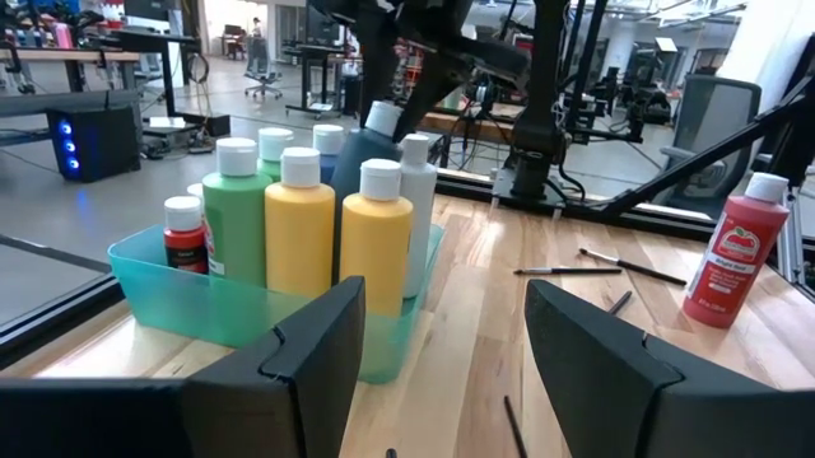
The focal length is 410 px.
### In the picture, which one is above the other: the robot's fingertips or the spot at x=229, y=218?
the spot at x=229, y=218

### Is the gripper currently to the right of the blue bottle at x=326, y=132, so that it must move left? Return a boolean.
true

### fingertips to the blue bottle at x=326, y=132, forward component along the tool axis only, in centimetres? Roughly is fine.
approx. 26cm

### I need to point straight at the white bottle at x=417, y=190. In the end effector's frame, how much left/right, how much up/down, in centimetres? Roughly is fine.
left: 1cm, then down: 4cm

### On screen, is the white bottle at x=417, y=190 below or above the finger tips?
above

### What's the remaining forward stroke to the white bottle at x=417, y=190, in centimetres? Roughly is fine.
approx. 27cm

